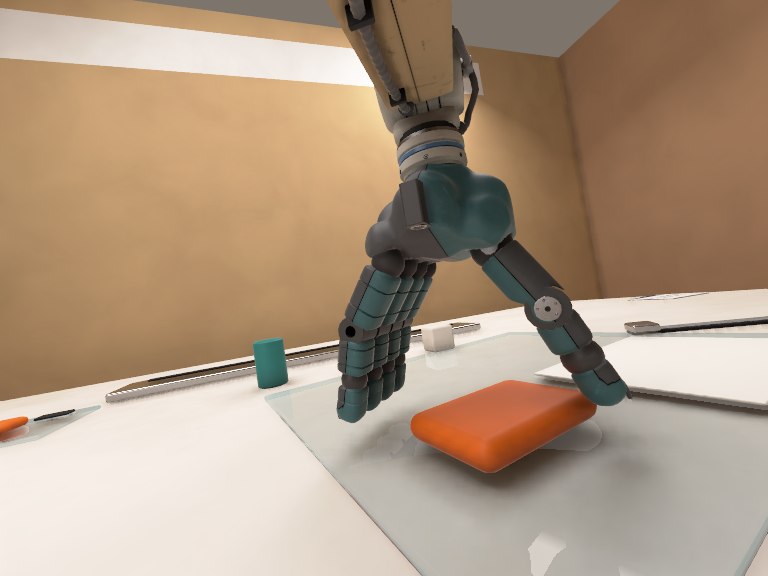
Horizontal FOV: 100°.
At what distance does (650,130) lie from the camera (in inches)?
73.18

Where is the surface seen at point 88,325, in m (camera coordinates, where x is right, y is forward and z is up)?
(-1.232, 1.342, -0.156)

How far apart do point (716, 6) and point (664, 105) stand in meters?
0.416

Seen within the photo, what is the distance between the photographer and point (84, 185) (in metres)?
1.382

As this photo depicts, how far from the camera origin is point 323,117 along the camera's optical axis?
1.744 m

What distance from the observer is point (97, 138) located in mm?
1413

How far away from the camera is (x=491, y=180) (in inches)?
9.74

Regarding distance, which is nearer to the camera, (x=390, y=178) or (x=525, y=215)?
(x=390, y=178)

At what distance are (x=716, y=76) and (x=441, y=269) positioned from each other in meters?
1.613

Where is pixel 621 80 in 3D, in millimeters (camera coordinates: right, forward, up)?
(1453, 1969, 1270)

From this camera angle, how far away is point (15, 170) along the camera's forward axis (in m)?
1.314

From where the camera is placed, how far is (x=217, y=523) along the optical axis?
0.206m

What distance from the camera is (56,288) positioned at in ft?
4.332

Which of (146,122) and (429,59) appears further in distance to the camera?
(146,122)

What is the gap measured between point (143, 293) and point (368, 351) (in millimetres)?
1549

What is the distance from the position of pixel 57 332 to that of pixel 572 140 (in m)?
3.118

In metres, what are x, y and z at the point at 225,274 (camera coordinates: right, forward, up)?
(-0.750, 1.522, 0.064)

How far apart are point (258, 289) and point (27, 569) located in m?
1.437

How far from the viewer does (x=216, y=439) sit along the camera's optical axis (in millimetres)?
363

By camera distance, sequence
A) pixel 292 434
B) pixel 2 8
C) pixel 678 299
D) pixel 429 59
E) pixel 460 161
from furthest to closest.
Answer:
pixel 2 8, pixel 678 299, pixel 292 434, pixel 460 161, pixel 429 59

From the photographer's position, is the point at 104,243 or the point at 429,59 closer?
the point at 429,59

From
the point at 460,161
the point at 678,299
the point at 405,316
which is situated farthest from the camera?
the point at 678,299

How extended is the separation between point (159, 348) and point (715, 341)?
174.1 centimetres
